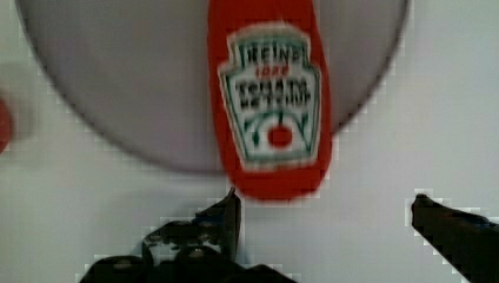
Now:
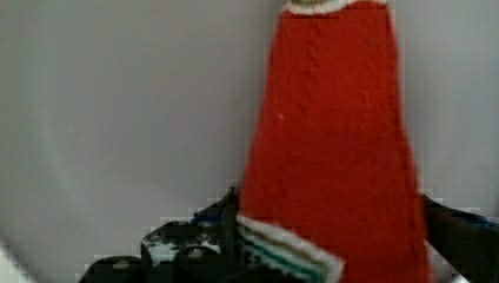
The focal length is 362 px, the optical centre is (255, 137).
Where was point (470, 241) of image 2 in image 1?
on the gripper
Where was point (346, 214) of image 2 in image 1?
out of view
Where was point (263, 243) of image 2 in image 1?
out of view
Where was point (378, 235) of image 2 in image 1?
out of view
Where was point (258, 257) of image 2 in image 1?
out of view
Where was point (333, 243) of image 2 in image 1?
out of view
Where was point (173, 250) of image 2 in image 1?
on the gripper
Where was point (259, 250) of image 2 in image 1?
out of view
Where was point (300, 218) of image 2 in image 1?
out of view
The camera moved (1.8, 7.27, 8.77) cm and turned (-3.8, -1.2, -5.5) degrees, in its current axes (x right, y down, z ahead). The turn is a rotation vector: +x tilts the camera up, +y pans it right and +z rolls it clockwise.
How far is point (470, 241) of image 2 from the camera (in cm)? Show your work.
Match in image 1: it moves with the camera, so can't triangulate
Estimated depth ≈ 12.5 cm
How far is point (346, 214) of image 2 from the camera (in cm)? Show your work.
Match in image 1: out of view, so can't triangulate
Estimated depth ≈ 13.7 cm
